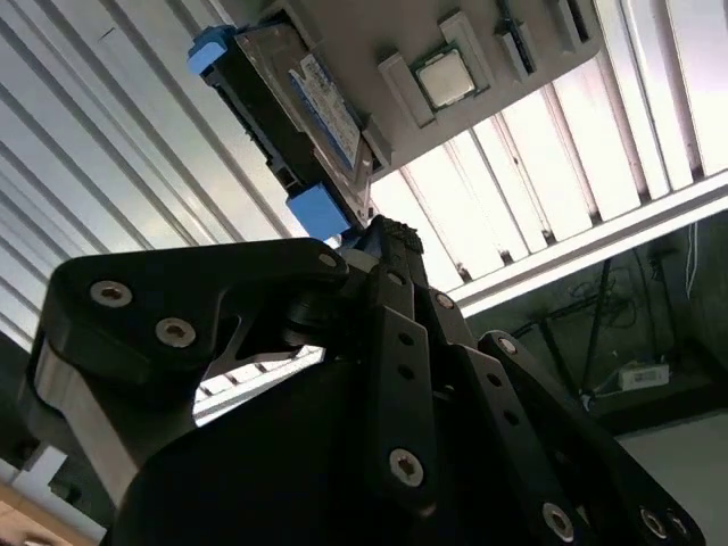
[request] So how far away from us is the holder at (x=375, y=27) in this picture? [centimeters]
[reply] Its depth is about 30.4 cm.
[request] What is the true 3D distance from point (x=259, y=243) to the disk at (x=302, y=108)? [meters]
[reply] approx 0.128 m
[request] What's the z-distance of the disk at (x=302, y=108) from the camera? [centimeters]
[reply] Approximately 21.2 cm.
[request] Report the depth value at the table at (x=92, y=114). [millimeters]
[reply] Approximately 355 mm.
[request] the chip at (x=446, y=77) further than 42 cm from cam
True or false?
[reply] false
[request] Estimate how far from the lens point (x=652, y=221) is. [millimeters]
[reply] Maybe 376 mm.
